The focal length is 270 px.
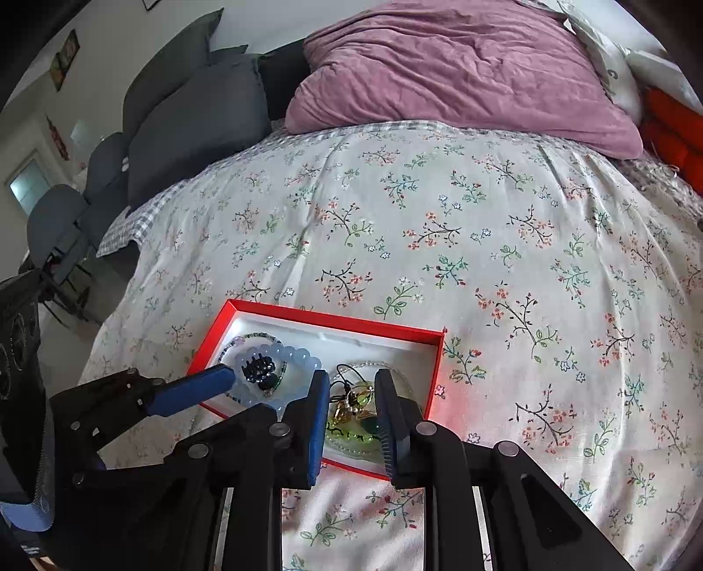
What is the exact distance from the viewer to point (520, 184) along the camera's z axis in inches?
9.99

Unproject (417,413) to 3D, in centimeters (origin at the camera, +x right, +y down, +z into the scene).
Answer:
(2.3, 3.8, 9.1)

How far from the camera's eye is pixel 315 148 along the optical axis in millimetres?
391

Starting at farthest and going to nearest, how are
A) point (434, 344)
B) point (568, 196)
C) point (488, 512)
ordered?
point (568, 196) > point (434, 344) > point (488, 512)

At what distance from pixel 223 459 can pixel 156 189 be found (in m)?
0.953

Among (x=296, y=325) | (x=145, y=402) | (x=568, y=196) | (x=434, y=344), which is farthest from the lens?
(x=568, y=196)

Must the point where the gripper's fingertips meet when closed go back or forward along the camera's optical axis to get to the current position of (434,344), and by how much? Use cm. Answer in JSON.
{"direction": "forward", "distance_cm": 3.7}

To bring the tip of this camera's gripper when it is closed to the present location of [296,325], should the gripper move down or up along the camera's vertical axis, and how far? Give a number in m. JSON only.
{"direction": "up", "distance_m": 0.024}

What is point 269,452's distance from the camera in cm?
6.7

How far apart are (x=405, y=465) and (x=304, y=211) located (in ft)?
1.047

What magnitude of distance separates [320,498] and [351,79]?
2.124ft

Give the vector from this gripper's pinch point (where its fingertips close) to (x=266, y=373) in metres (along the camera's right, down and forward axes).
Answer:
(-0.063, 0.010, 0.055)

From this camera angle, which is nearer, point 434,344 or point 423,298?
point 434,344

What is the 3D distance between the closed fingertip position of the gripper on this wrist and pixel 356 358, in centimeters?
5.5

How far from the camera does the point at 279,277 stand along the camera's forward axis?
285 millimetres

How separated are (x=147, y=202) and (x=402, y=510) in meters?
1.019

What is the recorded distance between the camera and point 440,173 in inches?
11.34

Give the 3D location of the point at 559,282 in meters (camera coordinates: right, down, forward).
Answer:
(0.194, -0.025, 0.201)

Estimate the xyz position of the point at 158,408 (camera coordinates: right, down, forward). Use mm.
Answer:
(-107, 55, 114)

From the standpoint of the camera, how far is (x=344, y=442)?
15.0 centimetres

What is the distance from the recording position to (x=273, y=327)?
20.9cm

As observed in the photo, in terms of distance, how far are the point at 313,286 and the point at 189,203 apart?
43.5cm

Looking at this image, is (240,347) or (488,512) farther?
(240,347)

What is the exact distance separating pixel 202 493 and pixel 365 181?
33.8 cm

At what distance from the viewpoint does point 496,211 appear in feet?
0.840

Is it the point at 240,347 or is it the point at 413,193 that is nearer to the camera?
the point at 240,347

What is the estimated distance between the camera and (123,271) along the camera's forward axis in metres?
0.771
